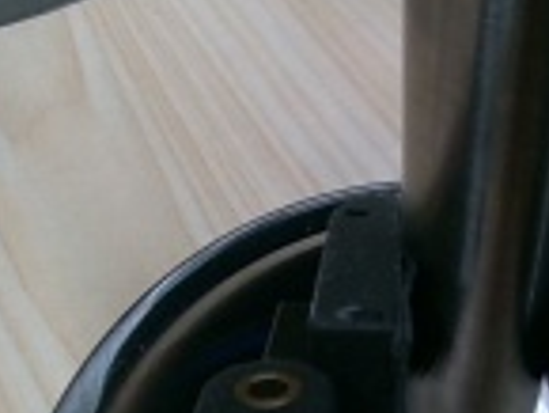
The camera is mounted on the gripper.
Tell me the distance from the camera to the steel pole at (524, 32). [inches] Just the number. 2.2
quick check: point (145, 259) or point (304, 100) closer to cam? point (145, 259)
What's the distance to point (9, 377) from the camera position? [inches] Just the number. 6.6
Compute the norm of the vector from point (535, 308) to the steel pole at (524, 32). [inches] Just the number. 1.3
